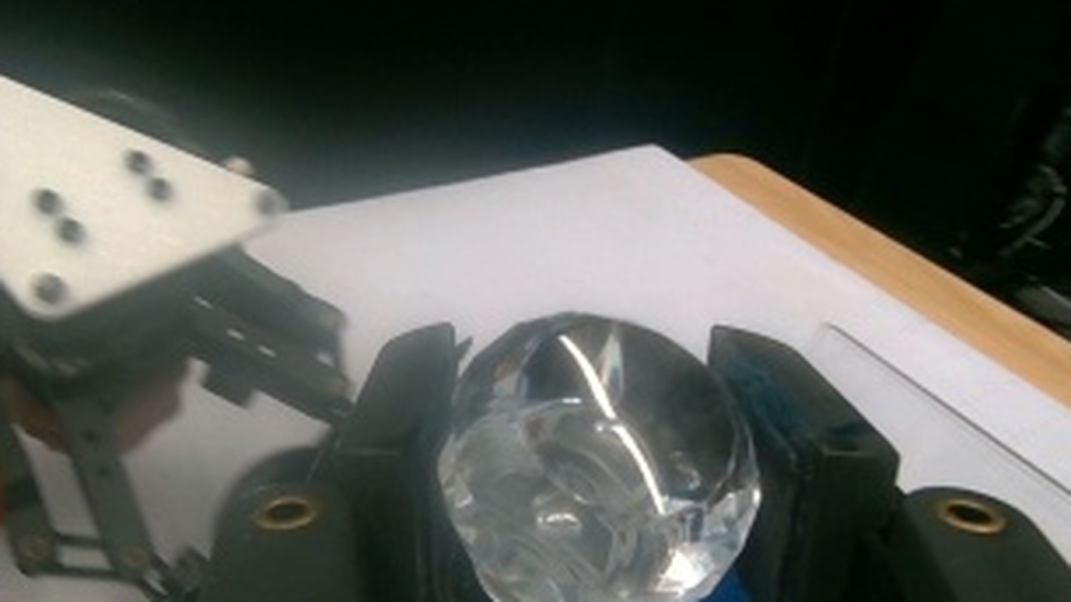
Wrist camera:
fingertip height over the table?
17.4 centimetres
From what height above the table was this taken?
25.1 centimetres
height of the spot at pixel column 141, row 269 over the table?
16.0 centimetres
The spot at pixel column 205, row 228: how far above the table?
16.3 centimetres
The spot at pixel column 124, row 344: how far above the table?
12.3 centimetres
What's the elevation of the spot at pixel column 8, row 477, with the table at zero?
10.6 centimetres
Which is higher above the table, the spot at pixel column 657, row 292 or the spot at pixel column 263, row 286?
The spot at pixel column 263, row 286
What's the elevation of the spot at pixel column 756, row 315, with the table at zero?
0.0 centimetres
